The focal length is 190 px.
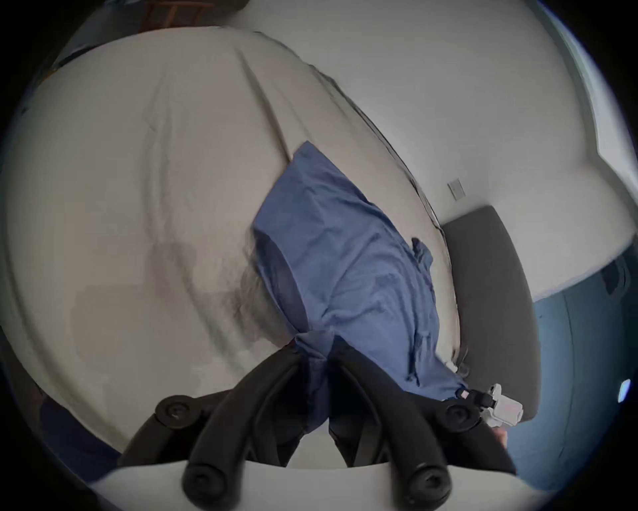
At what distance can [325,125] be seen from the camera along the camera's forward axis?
0.476 metres

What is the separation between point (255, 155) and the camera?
10.31 inches

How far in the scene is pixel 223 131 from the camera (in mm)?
230

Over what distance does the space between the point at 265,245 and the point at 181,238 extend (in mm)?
98

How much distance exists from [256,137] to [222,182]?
12.8 centimetres

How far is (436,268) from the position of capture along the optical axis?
78.9cm

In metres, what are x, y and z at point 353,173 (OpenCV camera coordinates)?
(0.092, -0.224, 0.476)

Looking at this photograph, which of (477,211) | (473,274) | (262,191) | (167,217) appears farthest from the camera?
(477,211)

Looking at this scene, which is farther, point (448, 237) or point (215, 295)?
point (448, 237)

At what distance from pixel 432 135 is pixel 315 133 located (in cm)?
100.6

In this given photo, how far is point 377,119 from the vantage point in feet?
3.142

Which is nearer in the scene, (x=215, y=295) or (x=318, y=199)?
(x=215, y=295)

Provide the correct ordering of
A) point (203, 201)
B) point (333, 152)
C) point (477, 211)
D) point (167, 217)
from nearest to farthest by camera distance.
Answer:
point (167, 217) → point (203, 201) → point (333, 152) → point (477, 211)

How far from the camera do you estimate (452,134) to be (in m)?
0.846

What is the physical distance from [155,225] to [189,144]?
12.7cm

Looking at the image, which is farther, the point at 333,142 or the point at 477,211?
the point at 477,211

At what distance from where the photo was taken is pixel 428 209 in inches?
43.02

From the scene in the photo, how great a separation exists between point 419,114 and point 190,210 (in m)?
1.302

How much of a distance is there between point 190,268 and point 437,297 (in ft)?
2.698

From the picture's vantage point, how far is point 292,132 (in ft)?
1.152

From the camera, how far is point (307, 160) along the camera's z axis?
13.14 inches

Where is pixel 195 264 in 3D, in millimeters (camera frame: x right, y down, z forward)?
(-125, 9, 165)

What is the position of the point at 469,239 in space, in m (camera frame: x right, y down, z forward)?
(1.114, -0.123, 1.111)
